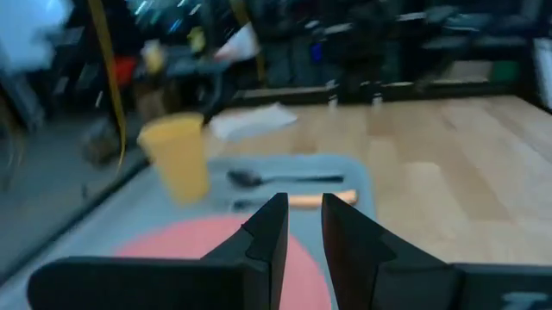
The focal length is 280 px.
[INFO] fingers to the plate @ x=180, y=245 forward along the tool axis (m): 0.16
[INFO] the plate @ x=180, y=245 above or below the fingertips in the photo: below
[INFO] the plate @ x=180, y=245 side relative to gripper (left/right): left
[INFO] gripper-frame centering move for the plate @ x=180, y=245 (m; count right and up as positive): (-0.12, -0.14)
